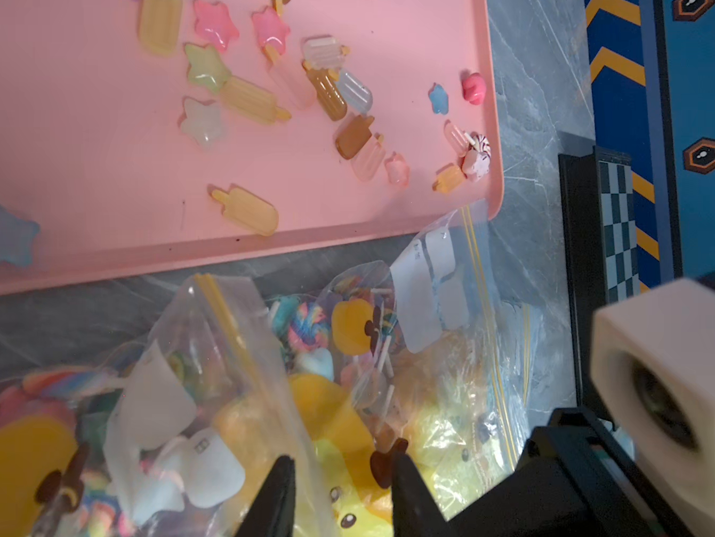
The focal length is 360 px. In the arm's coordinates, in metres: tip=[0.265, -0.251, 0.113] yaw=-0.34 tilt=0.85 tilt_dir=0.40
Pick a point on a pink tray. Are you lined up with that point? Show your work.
Pink tray: pixel (10, 99)
Where the gripper would land, going straight down: (214, 398)
Error right in the picture ~ -0.075 m
Error up in the picture ~ 0.109 m
Picture right, in the arm's axes = (cos(yaw), sin(yaw)) = (cos(-0.34), sin(-0.34)) = (0.943, -0.333)
Picture up, in the arm's axes = (-sin(yaw), cos(yaw)) = (0.333, 0.943)
Move = error right * picture right + error up * picture up = -0.075 * (0.943, -0.333) + 0.109 * (0.333, 0.943) = (-0.034, 0.128) m
Goal = tip + move = (0.265, -0.251) + (-0.034, 0.128) = (0.231, -0.123) m
Length of the move = sqrt((-0.034)**2 + 0.128**2) = 0.132 m
Lined up (within 0.02 m)? 0.132 >= 0.02, so no
